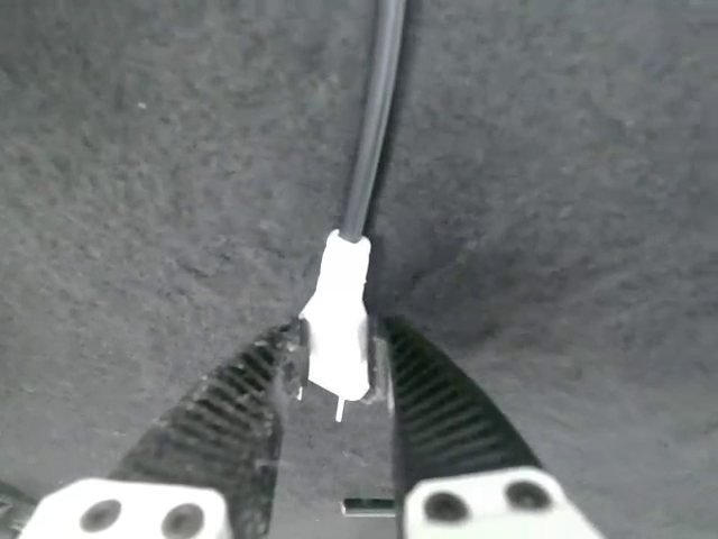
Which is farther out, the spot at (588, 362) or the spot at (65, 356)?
the spot at (65, 356)
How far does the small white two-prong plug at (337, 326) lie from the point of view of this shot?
around 12.7 centimeters
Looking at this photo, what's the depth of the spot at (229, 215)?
around 12.2 centimeters
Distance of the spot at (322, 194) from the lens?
around 11.3 centimeters
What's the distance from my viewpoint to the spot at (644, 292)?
around 11.7 centimeters
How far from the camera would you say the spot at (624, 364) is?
around 13.2 centimeters
